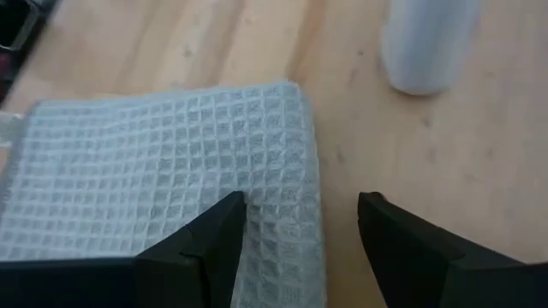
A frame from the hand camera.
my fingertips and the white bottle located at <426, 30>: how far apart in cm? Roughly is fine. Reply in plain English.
Looks like 8 cm.
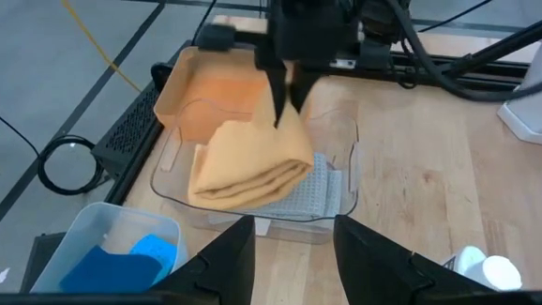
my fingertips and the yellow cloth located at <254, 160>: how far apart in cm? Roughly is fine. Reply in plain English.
Looks like 27 cm.
